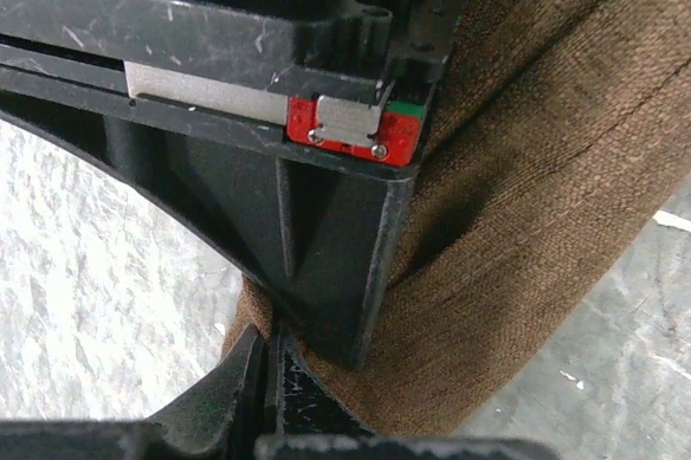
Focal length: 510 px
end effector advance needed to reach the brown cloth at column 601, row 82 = 2.7 cm
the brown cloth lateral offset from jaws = 7.6 cm to the right
